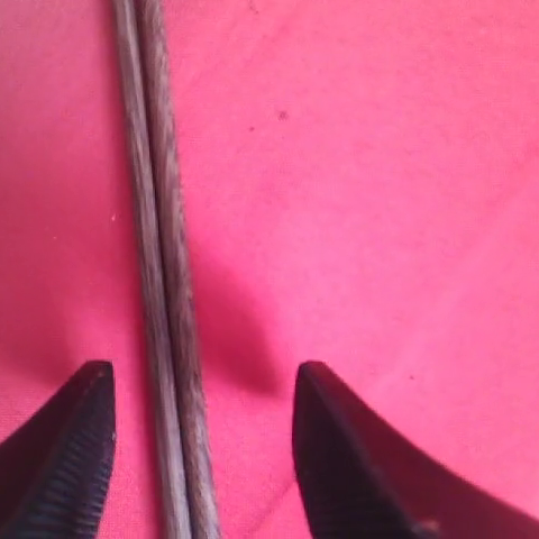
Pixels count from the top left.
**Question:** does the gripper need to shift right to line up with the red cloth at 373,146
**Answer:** Yes

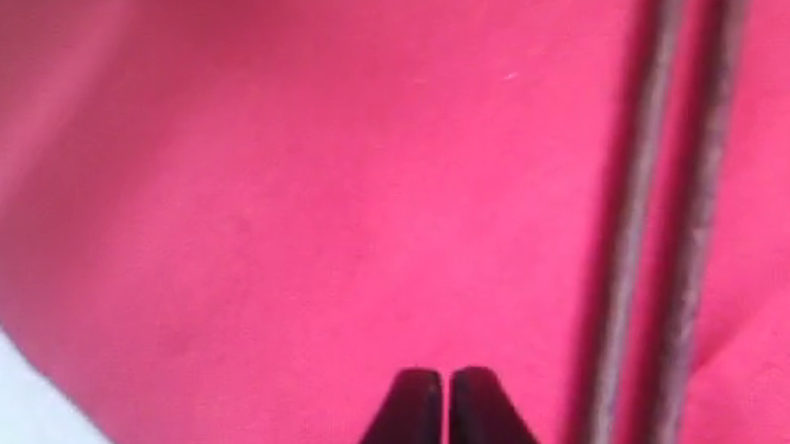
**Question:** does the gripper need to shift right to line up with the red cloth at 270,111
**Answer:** No

